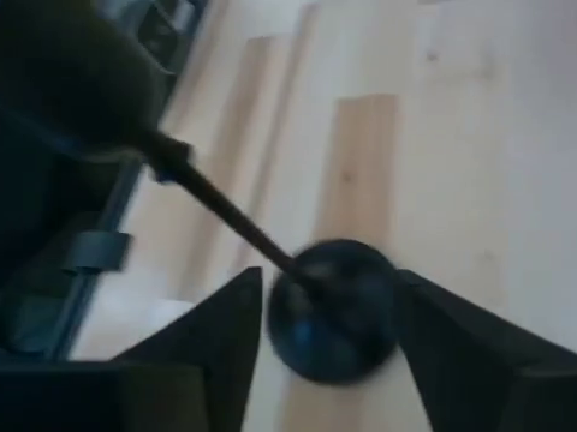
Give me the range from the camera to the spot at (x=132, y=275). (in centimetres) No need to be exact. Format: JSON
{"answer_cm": 24}
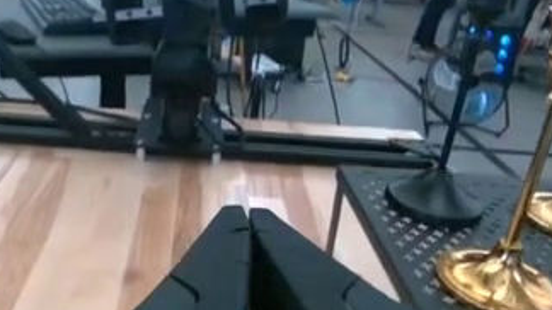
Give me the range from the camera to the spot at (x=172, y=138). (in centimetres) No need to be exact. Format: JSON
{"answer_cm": 76}
